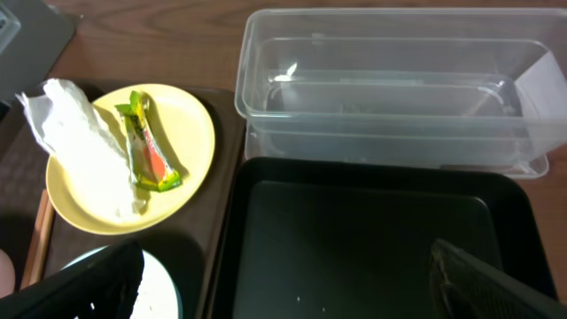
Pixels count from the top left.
distance camera to the black tray at (372, 239) = 286 millimeters
the napkin at (75, 134) depth = 320 millimeters
est. distance the point at (182, 70) to the black tray at (372, 239) = 328 millimeters
the point at (488, 57) distance from lens = 324 millimeters
